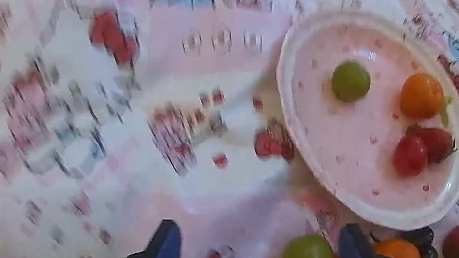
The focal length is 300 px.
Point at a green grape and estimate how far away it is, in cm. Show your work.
Pixel: (349, 77)
Opposite edges: (341, 63), (359, 99)
Size in pixels = sqrt((359 - 341)^2 + (99 - 63)^2) = 40 px
Actual size: about 3.1 cm
Distance = focal length * actual size / size in pixels = 300 * 3.1 / 40 = 23.2 cm
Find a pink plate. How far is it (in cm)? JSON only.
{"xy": [347, 142], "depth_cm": 22.4}
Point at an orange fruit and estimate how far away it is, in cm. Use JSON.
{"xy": [421, 98], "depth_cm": 22.8}
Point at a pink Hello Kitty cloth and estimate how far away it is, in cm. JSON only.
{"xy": [96, 94], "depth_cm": 17.6}
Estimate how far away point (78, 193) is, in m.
0.139
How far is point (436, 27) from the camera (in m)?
0.285
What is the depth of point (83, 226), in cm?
13.6
